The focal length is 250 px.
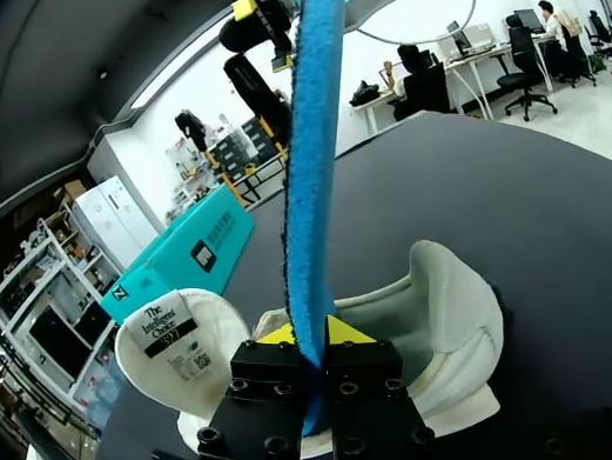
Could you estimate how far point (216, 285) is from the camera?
472 mm

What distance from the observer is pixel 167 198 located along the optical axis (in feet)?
10.476

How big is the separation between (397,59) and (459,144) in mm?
2822

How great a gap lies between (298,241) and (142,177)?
3738 millimetres

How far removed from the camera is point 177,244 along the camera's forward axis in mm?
425

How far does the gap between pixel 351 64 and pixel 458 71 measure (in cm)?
137.6

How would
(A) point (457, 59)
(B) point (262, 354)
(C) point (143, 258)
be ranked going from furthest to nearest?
(A) point (457, 59), (C) point (143, 258), (B) point (262, 354)

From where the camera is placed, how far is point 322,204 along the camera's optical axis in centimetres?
6.1

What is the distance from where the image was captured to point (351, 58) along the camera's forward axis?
2418 mm

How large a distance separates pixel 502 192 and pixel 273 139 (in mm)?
2348

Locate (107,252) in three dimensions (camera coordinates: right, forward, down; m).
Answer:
(-2.306, 2.192, 0.276)

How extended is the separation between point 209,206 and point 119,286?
0.288m

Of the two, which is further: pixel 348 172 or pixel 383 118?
pixel 383 118

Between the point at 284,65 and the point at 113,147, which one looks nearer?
the point at 284,65

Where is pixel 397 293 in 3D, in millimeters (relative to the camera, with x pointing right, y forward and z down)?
(53, 136, 38)

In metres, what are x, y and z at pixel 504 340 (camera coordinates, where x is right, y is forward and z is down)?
(0.148, 0.128, 0.085)

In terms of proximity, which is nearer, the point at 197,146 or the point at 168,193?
the point at 197,146

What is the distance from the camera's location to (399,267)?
0.267m

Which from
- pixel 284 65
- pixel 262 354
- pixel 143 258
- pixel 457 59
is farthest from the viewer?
pixel 457 59

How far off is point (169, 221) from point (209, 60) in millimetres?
2263

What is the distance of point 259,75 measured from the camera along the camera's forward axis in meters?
1.924

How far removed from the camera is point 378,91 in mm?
2473

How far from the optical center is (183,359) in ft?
0.391
